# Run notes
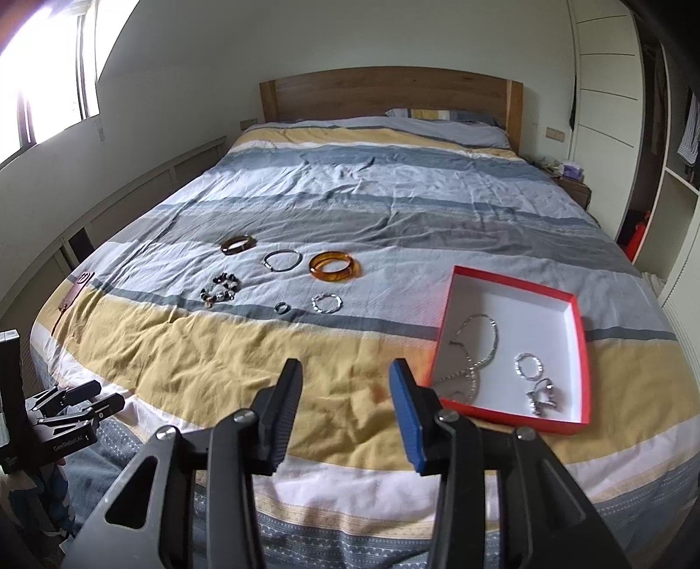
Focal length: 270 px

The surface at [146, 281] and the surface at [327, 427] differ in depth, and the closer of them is the surface at [327, 427].
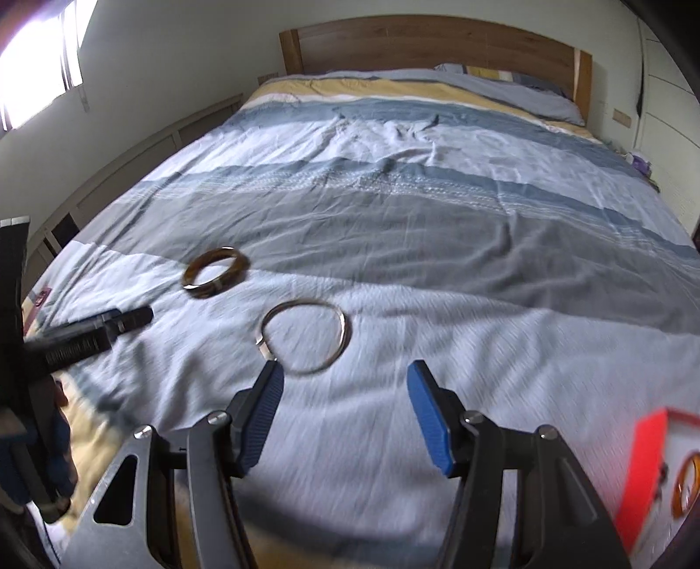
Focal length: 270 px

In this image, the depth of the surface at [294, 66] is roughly 121 centimeters.
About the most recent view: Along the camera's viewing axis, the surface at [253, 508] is 12 centimeters out.
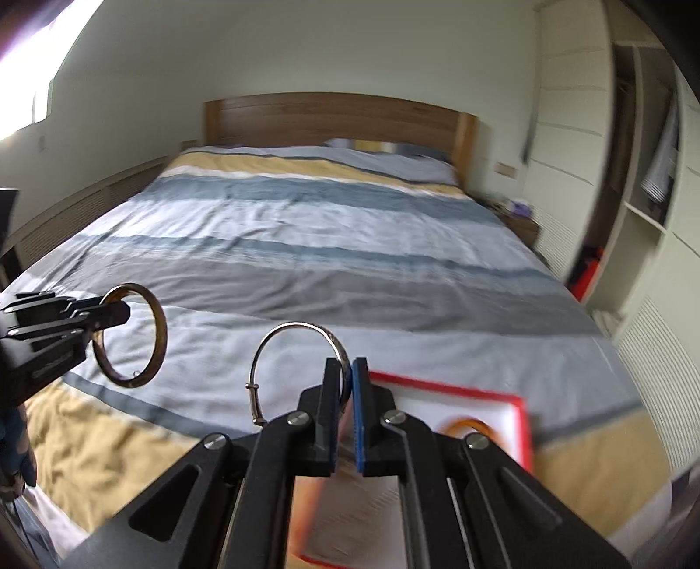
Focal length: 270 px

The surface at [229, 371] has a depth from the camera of 30 centimeters.
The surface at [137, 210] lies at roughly 75 centimeters from the camera.
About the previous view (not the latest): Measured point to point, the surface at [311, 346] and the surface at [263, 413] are 10 centimeters apart.
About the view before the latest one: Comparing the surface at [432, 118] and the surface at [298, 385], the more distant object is the surface at [432, 118].
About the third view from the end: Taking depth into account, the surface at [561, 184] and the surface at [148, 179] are 264 centimeters apart.
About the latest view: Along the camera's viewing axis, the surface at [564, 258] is 116 centimeters out.
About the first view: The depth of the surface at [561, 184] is 120 centimeters.
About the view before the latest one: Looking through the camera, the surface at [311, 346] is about 19 centimeters away.
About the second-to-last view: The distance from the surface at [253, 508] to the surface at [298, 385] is 9 centimeters.
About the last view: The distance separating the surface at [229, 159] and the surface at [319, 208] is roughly 83 centimeters.
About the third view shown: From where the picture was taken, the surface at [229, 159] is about 124 centimeters away.
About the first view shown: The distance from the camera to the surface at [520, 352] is 29 centimeters.
